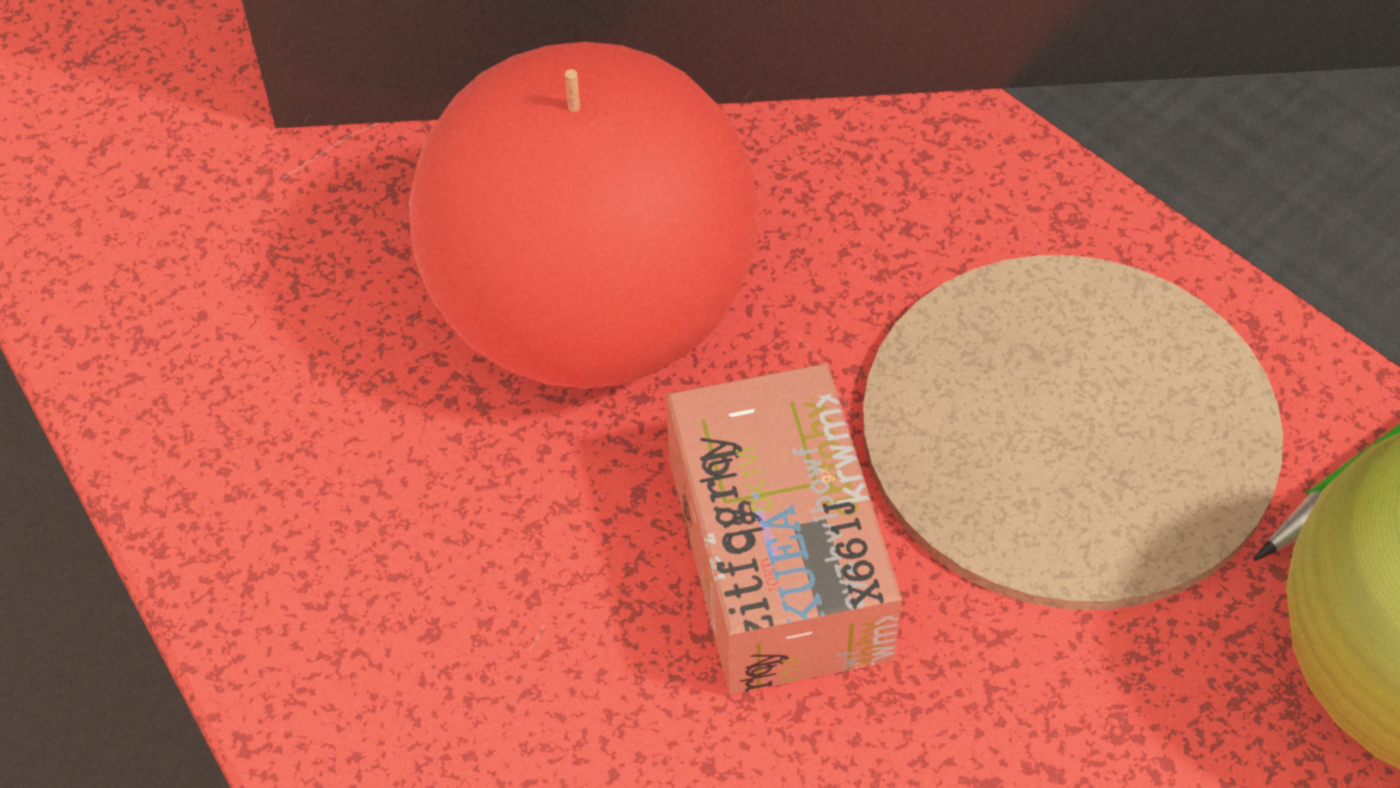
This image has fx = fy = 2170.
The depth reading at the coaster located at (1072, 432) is 48.8 cm.
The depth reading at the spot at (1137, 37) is 53.9 cm.
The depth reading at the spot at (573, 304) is 45.2 cm.
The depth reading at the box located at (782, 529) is 44.6 cm.
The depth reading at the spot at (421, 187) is 46.8 cm.
